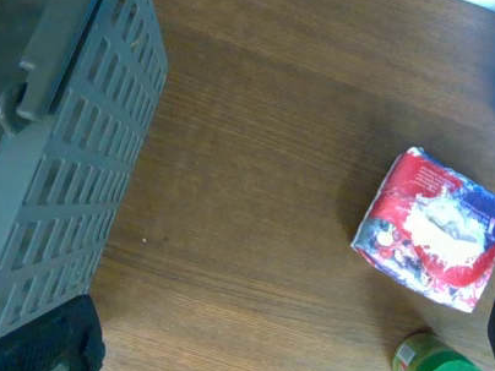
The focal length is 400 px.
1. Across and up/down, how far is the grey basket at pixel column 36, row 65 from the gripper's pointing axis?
11.1 centimetres to the left / 4.1 centimetres up
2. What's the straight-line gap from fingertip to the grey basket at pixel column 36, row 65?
15.4 centimetres
